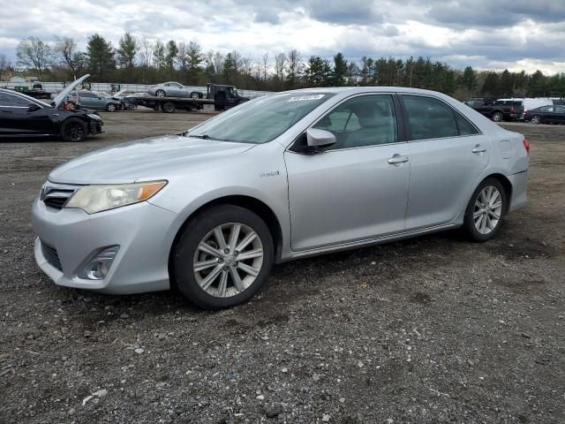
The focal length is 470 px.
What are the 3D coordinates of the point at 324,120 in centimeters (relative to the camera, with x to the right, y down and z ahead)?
(33, -72, 372)

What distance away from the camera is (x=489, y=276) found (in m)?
4.05

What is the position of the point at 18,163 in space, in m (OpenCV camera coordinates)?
(-5.37, -0.98, 9.62)

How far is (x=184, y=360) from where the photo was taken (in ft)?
8.82

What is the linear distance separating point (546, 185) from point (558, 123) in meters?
29.6

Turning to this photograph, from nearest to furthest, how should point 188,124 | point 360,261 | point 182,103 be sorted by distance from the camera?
point 360,261
point 188,124
point 182,103

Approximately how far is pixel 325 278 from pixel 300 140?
3.82 ft

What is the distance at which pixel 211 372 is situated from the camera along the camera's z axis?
2.58 metres

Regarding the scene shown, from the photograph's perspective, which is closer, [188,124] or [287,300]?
[287,300]

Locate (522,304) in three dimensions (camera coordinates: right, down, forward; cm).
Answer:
(179, 69, 353)

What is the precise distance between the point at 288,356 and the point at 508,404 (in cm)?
117

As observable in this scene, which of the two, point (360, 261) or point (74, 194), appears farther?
point (360, 261)

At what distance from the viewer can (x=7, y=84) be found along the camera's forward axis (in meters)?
50.1

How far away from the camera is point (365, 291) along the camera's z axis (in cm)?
369

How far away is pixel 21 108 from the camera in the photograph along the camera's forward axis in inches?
497

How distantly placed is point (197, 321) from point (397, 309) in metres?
1.41

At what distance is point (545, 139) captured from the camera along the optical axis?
20109mm

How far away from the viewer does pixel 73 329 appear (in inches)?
118

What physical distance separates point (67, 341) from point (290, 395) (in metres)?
1.41

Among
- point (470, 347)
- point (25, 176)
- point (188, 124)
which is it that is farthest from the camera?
point (188, 124)

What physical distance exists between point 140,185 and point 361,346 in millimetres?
1678

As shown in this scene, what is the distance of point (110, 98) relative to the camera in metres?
34.3

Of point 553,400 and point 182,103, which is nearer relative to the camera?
point 553,400
